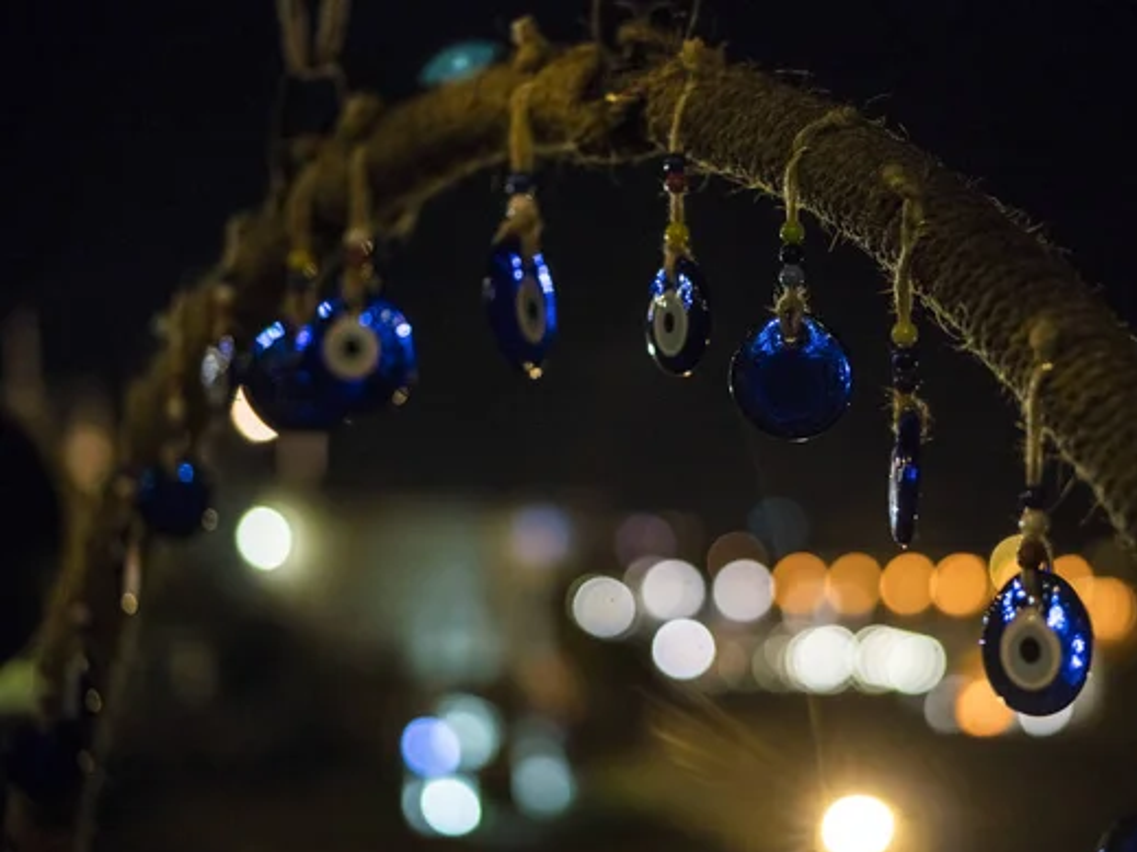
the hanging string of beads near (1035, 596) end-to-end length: 13.2 centimeters
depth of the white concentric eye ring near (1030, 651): 88.2 centimeters
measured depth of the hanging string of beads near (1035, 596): 88.5 centimeters
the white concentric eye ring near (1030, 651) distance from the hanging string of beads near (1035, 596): 1.9 centimeters
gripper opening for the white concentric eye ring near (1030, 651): 2.7 centimeters
